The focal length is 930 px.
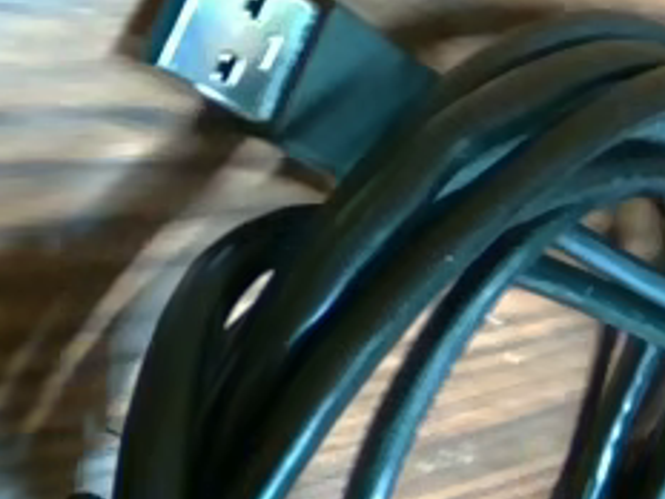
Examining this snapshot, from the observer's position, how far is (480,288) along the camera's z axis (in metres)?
0.10

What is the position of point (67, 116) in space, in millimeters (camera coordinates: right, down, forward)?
(-24, -12, 81)

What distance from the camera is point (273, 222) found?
91mm

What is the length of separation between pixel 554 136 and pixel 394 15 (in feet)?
0.07

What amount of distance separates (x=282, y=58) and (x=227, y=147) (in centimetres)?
1.1

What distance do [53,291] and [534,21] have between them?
0.199 feet

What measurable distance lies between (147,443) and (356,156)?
0.04 metres

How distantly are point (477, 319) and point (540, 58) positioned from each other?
0.03m

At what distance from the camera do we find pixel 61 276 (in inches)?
3.46

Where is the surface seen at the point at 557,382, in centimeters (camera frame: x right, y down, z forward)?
(3.2, 1.9, 14.5)

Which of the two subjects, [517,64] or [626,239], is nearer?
[517,64]

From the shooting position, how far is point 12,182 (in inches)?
3.17

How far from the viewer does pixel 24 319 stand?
0.09 m

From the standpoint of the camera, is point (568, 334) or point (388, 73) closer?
point (388, 73)

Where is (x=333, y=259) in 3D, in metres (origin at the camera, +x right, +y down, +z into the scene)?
(0.000, 0.001, 0.081)

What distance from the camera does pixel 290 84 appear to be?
8.8cm

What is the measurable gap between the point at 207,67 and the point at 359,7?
0.062 feet

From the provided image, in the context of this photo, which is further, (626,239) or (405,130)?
(626,239)

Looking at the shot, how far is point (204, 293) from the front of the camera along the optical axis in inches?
3.23

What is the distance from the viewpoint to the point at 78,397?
9.6 cm

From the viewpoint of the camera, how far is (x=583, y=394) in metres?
0.15
